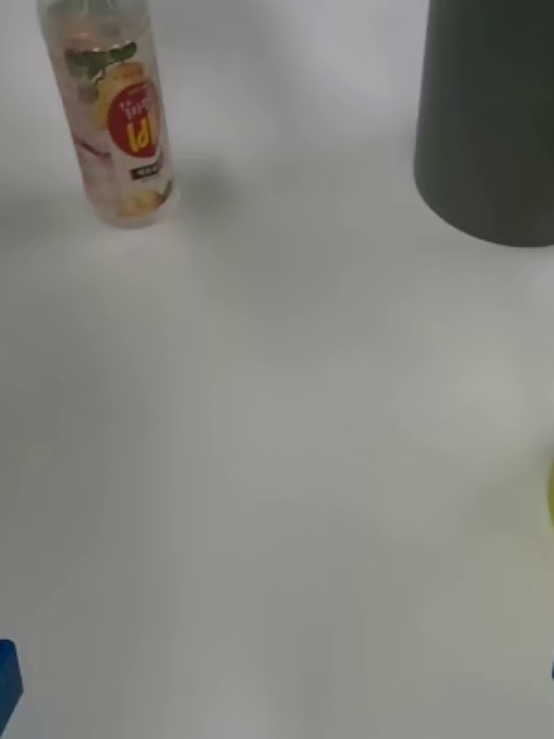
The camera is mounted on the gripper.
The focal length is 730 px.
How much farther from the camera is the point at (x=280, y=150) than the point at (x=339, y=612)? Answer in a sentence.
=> The point at (x=280, y=150) is farther by 8.8 in.
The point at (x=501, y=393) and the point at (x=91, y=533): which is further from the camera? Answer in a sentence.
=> That's the point at (x=501, y=393).
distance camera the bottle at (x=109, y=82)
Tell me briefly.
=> Around 17.9 in.
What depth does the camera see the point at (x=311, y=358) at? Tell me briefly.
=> Maybe 19.4 in.
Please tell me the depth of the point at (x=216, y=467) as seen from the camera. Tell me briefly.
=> Roughly 17.3 in from the viewpoint.
